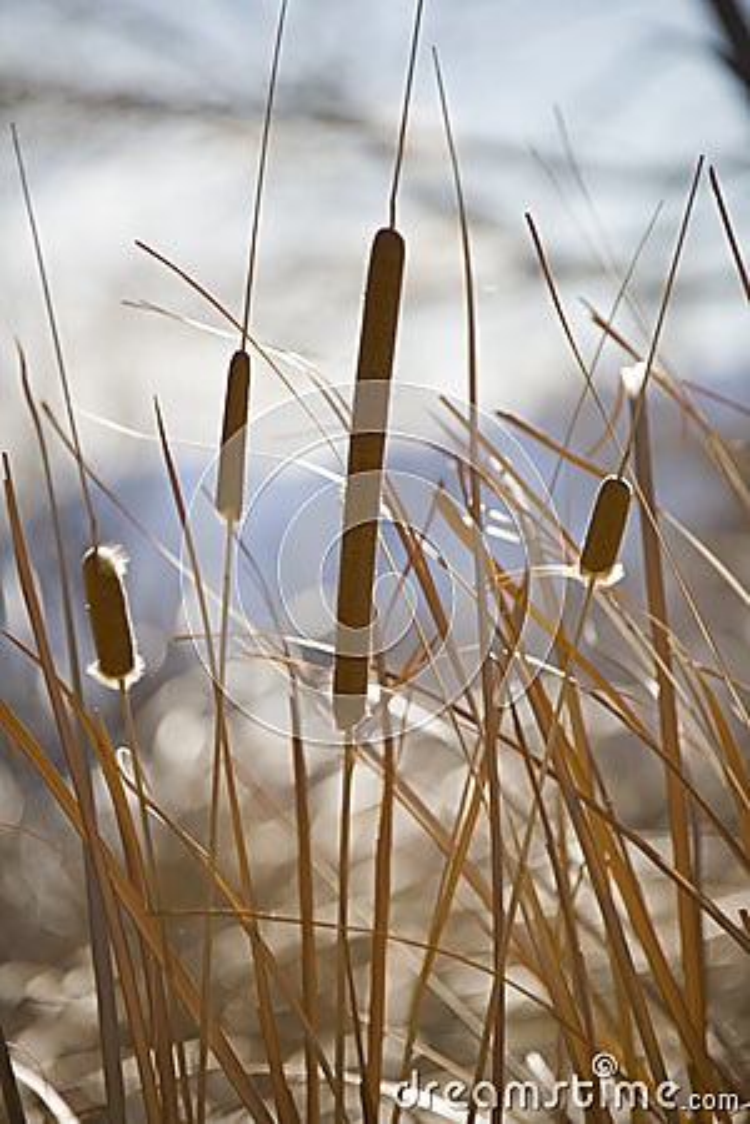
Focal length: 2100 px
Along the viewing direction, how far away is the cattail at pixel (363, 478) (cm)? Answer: 83.8
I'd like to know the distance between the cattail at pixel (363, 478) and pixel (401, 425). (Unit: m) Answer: 0.208
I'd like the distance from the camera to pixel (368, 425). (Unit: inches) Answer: 33.2
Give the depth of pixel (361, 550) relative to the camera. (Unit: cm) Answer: 82.8
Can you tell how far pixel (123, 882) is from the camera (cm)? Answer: 85.5
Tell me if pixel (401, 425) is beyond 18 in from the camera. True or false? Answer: True.
